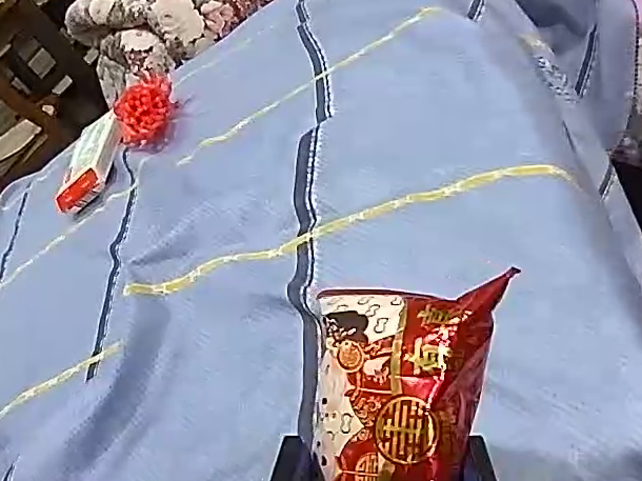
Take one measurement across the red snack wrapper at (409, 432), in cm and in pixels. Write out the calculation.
Actual size ≈ 2.9 cm
Endpoints: (314, 419), (467, 441)
Size in the image = √((467 − 314)² + (441 − 419)²) = 155 px
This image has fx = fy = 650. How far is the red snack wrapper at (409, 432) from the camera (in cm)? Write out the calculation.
Depth = focal length × actual size ÷ size in the image = 650 × 2.9 ÷ 155 = 12.2 cm
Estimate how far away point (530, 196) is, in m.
0.227
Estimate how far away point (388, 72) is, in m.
0.327
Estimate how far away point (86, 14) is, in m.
1.122
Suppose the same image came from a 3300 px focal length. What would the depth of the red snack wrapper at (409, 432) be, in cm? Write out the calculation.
Depth = focal length × actual size ÷ size in the image = 3300 × 2.9 ÷ 155 = 61.7 cm
